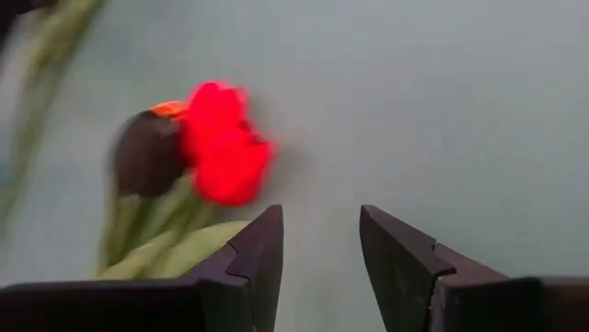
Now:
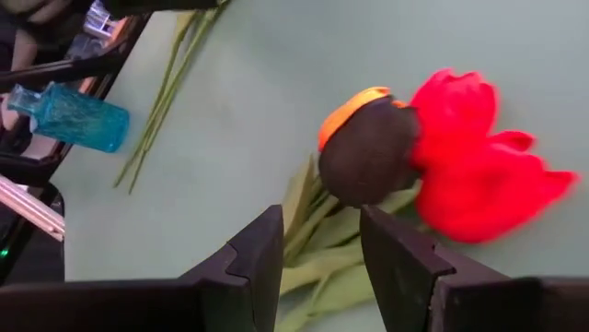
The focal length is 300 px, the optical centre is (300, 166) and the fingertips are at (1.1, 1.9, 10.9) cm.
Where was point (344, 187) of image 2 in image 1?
[134, 184]
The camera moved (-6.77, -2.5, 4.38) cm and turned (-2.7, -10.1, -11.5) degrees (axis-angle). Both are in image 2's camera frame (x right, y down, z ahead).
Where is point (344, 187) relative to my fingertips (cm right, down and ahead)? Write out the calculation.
Match in image 1: (134, 184)
Lens distortion: small
Corrected for the turn = (134, 184) rotated by (2.7, 10.1, 11.5) degrees = (198, 143)
Disparity in x = 198 - 344 = -146 px
Pixels from centre = 198 - 300 = -102 px
Depth = (focal length * move right - pixels from centre * move ahead) / disparity = (300 * (-6.77) - (-102) * 4.38) / (-146) = (-2031 - (-446.76)) / (-146) = -1584.24 / (-146) = 10.9 cm
Right of the camera = (x - centre x) * depth / focal length = (344 - 300) * 10.9 / 300 = 1.6 cm
Down from the camera = (y - centre y) * depth / focal length = (187 - 166) * 10.9 / 300 = 0.8 cm
From the fingertips = (right, down, depth) - fingertips = (1.6, 0.8, 10.9) - (1.1, 1.9, 10.9) = (0.5, -1.1, 0.0) cm
Would the fingertips close on that exact spot? maybe
